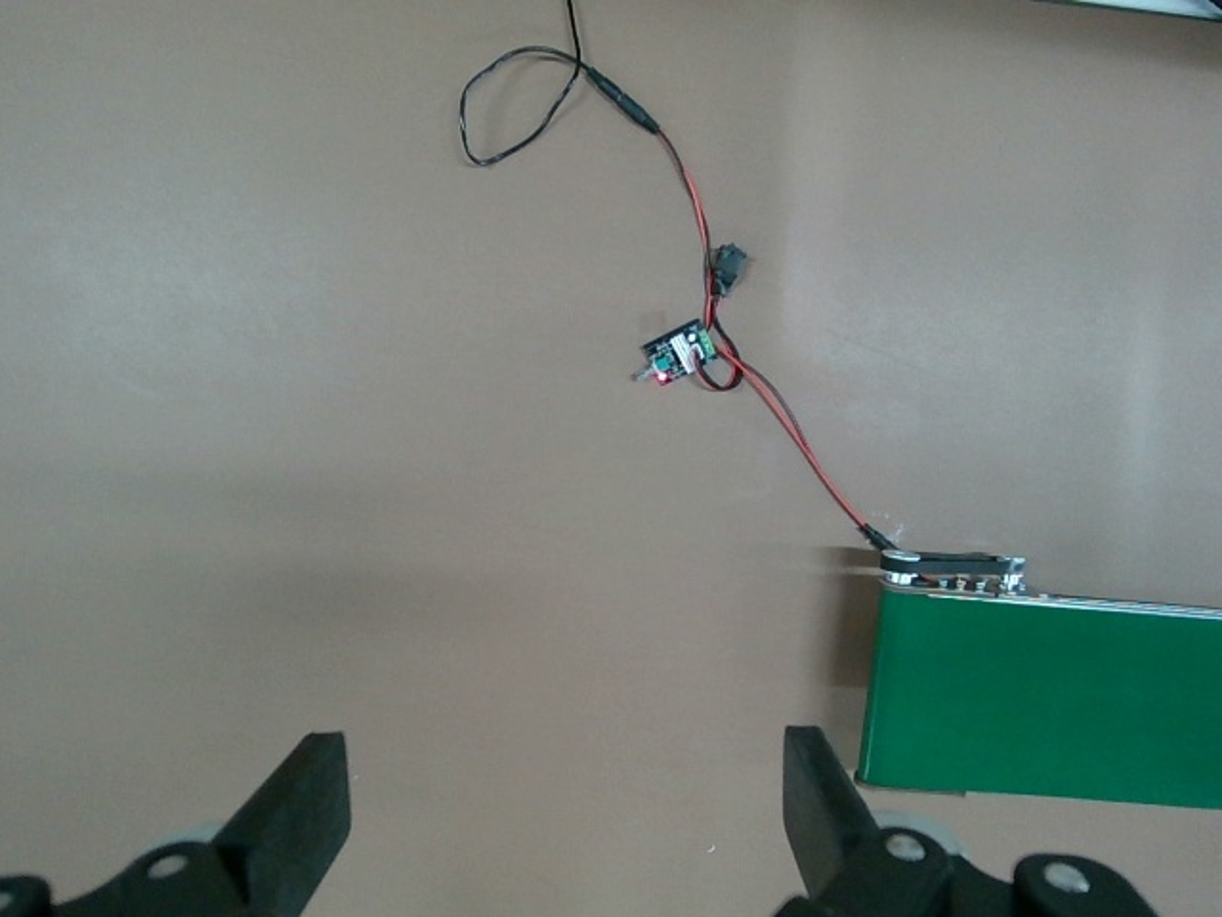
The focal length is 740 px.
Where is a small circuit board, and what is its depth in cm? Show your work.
Pixel: (684, 348)
Edges: (635, 375), (709, 338)
Span in the image = sqrt((709 - 635)^2 + (375 - 338)^2) = 83 px
True span: about 6.4 cm
Distance from the camera = focal length * true span / span in the image = 740 * 6.4 / 83 = 57.1 cm
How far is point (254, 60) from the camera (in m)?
0.551
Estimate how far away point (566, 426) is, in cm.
58.8
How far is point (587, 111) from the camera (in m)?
0.563
